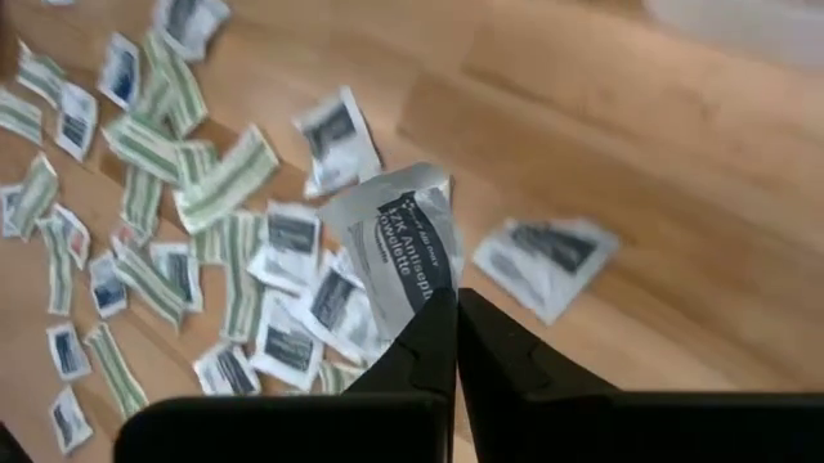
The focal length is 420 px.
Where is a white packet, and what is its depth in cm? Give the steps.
Pixel: (542, 259)
Edge pixels: (510, 220), (584, 284)
Apparent span = √((584 − 510)² + (284 − 220)²) = 98 px
Actual span ≈ 4.5 cm
Distance from the camera = focal length × actual span ÷ apparent span = 420 × 4.5 ÷ 98 = 19.3 cm
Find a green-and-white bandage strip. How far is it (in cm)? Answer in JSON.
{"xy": [39, 192], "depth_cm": 38.0}
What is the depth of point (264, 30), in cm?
26.5
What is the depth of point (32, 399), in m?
0.404
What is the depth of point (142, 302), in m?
0.328
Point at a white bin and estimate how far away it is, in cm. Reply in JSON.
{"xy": [774, 27], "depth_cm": 16.1}
